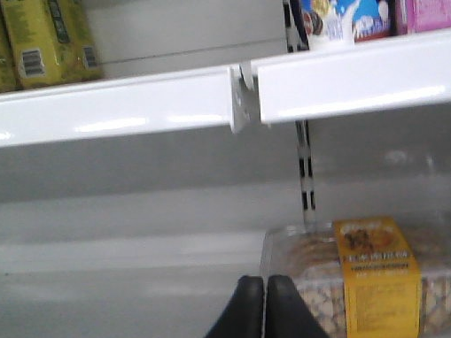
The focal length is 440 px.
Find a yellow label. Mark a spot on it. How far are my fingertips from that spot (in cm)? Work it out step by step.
Where the fingertips would meet: pixel (265, 308), depth ≈ 12.0 cm
Yellow label: pixel (381, 270), depth ≈ 42.2 cm
Ahead = object depth - fingertip depth = 42.2 - 12.0 = 30.2 cm
Right of the fingertips ≈ 11.2 cm
Down from the fingertips ≈ 3.9 cm
Straight-line distance = √(ahead² + right² + down²) = √(30.2² + 11.2² + 3.9²) = 32.4 cm
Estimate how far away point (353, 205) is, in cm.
62.4
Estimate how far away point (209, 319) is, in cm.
54.7
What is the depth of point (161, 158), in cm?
64.9
